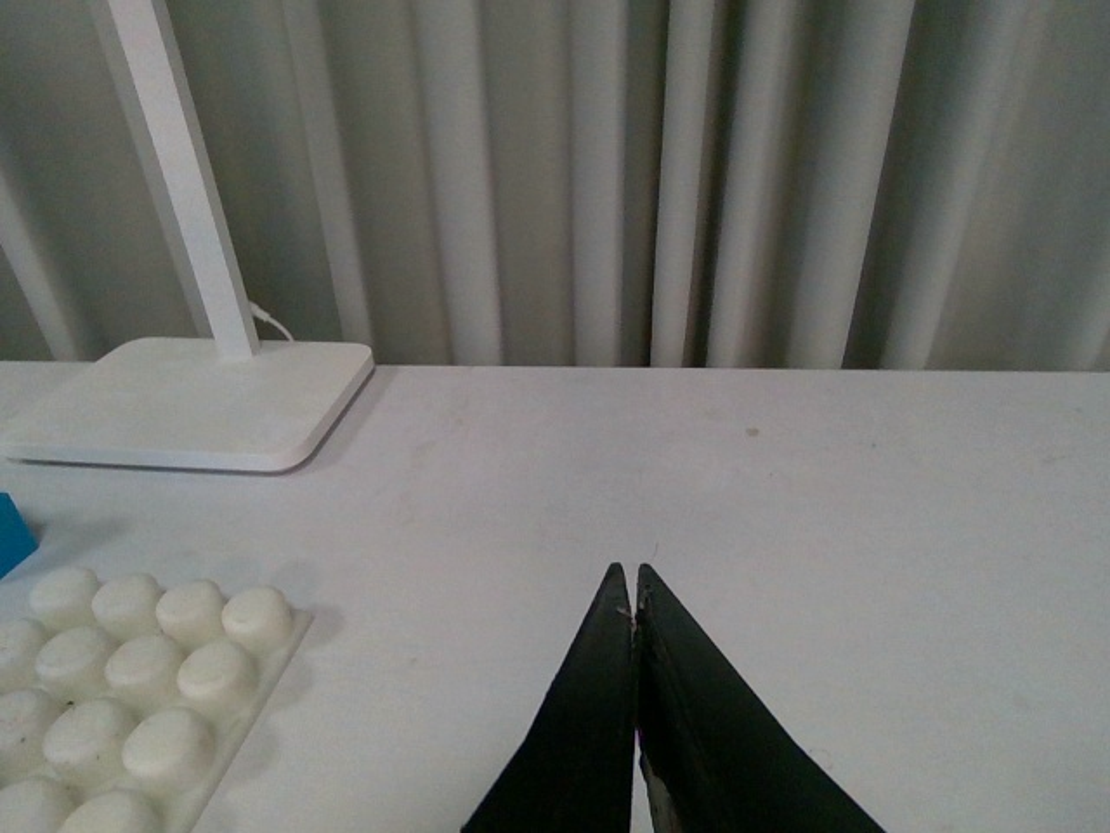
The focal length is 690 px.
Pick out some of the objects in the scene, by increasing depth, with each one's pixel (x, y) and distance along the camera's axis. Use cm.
white egg tray: [125, 703]; 26.5 cm
blue box: [18, 542]; 35.7 cm
white lamp: [231, 400]; 47.8 cm
gray curtain: [677, 183]; 48.6 cm

